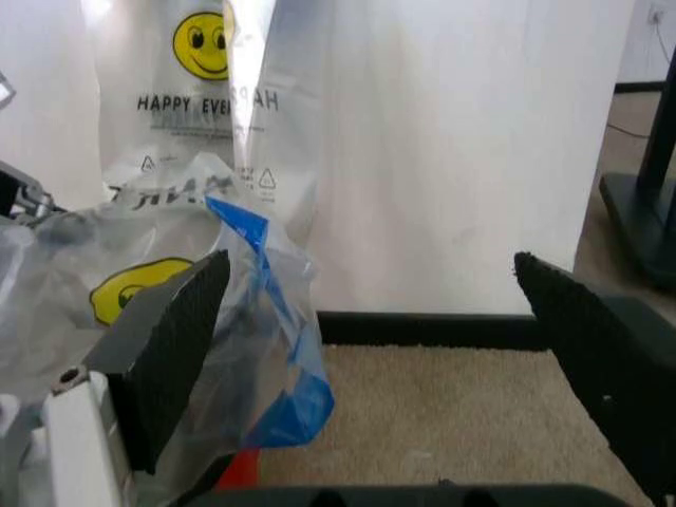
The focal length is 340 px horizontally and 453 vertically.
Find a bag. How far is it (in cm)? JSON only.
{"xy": [278, 47], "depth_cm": 35.2}
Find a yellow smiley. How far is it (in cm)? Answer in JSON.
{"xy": [198, 36], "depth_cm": 43.9}
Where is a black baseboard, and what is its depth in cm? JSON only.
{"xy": [343, 327], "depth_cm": 60.4}
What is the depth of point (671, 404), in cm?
6.9
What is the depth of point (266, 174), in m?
0.37
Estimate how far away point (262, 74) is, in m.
0.35
